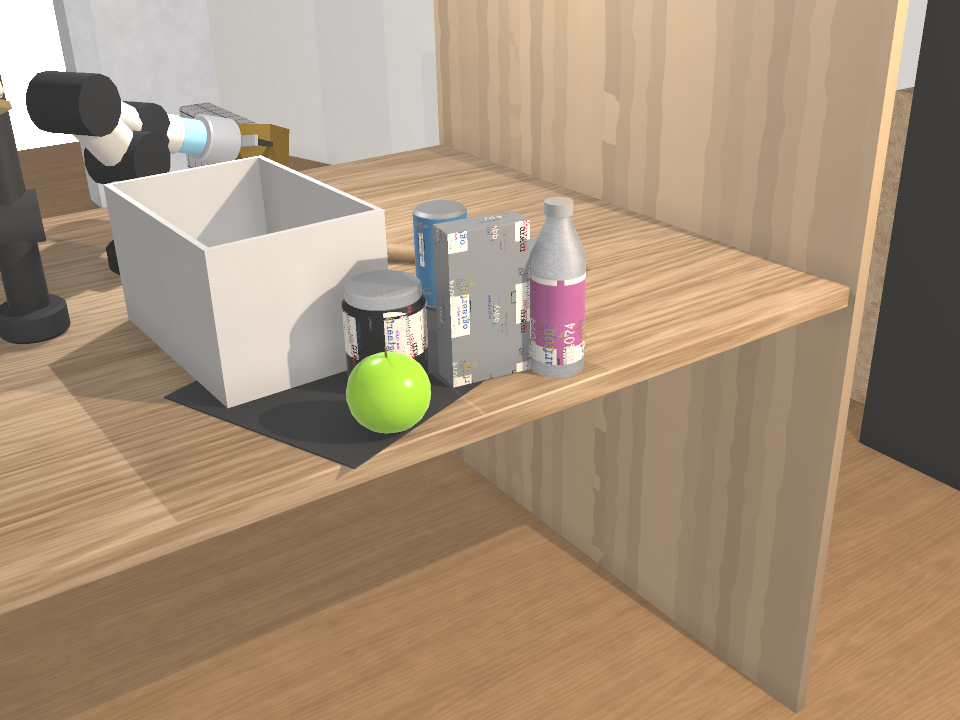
Input: depth of point column 48, row 197
(in metres) A rough figure will do.
Output: 4.32 meters
Input: Of the two, the jar @ column 384, row 317 and point column 870, row 189, which one is farther back?
Output: point column 870, row 189
Input: Which one is closer up, point column 782, row 600 or the box @ column 482, row 297?
Output: the box @ column 482, row 297
